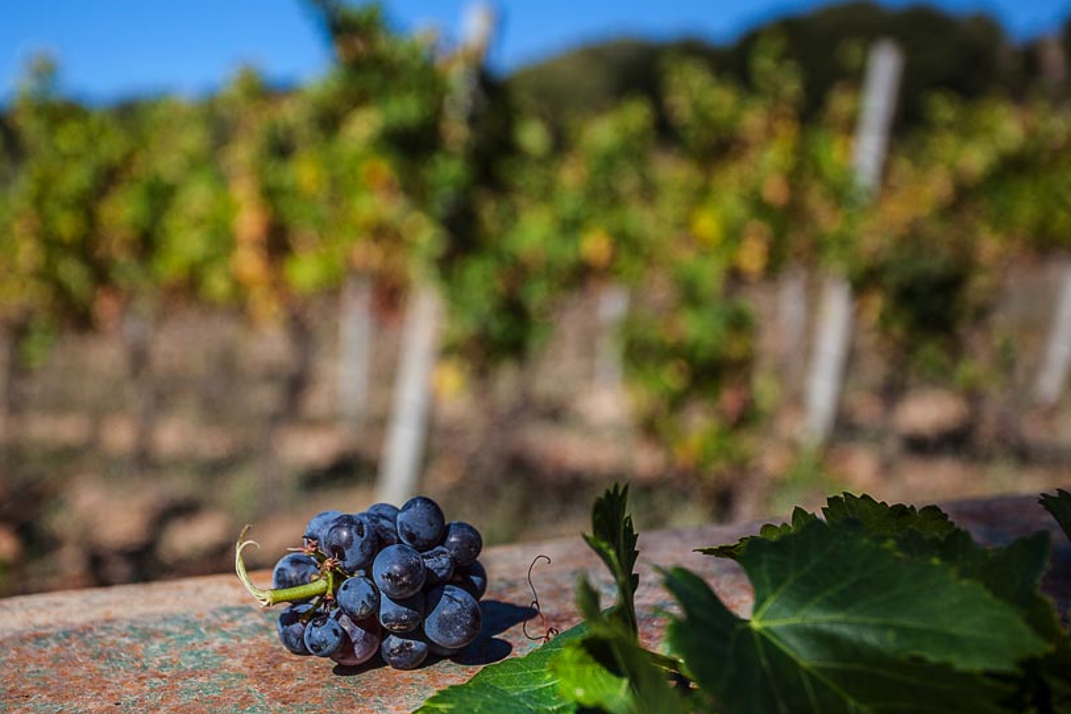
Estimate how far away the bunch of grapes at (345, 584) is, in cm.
38.8
